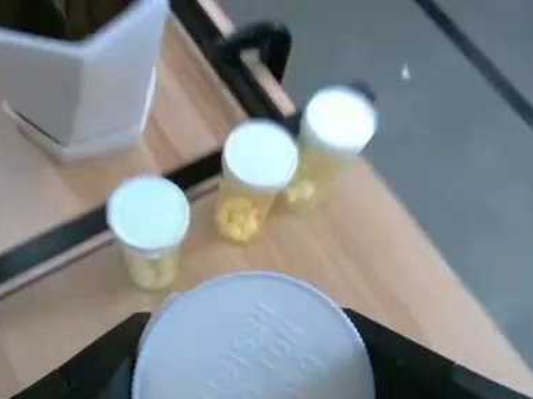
Q: Does a 1 cm opening suffice to grasp the yellowish bottle at x=258, y=147 across its width?
A: No.
Q: Tell me how far into the scene the white cap at x=256, y=385 sits, measured from the camera. Roughly is fine.
A: Approx. 8 cm.
Q: What's the camera's distance to the yellowish bottle at x=258, y=147? Roughly is fine.
A: Approx. 16 cm.
Q: Based on this photo, what's the distance between the yellowish bottle at x=258, y=147 and the white cap at x=256, y=385? Roughly is fine.
A: Approx. 10 cm.
